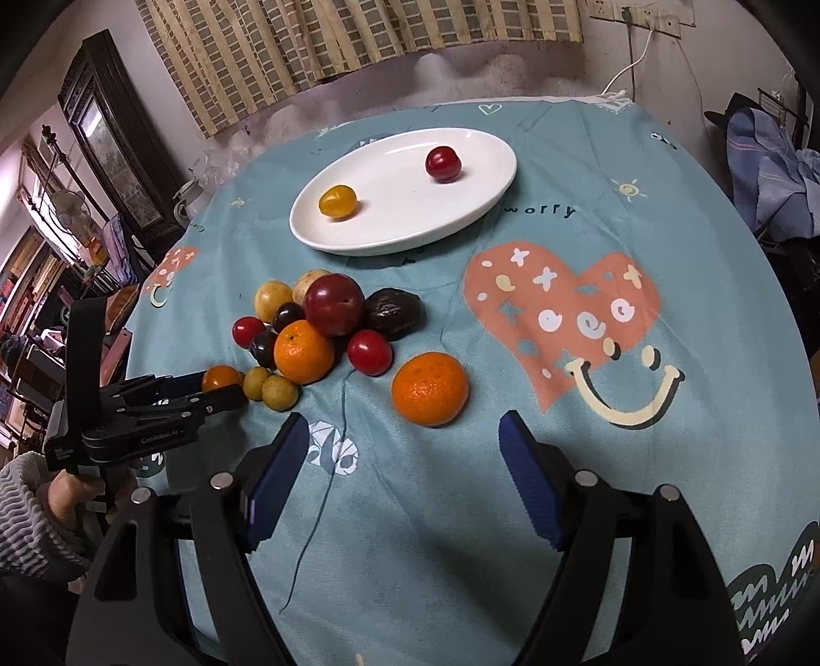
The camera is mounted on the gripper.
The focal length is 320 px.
Q1. A horizontal line sweeps up the photo from the bottom edge. Which of the lone mandarin near (x=431, y=390) or the small yellow-orange fruit near (x=337, y=201) does it touch first?
A1. the lone mandarin

Q2. In a depth image where larger numbers mean farther from the camera, which would have the larger value, the small yellow-orange fruit near (x=337, y=201) or the lone mandarin near (x=431, y=390)?
A2. the small yellow-orange fruit

Q3. Assuming identical actual sizes, which would cover fewer pixels: the small yellow-orange fruit near (x=337, y=201) or the lone mandarin near (x=431, y=390)?
A3. the small yellow-orange fruit

Q4. Turn the image a quarter turn anticlockwise: which of the small yellow-orange fruit near (x=337, y=201) or the lone mandarin near (x=431, y=390) is then nearer the right-hand edge?
A4. the lone mandarin

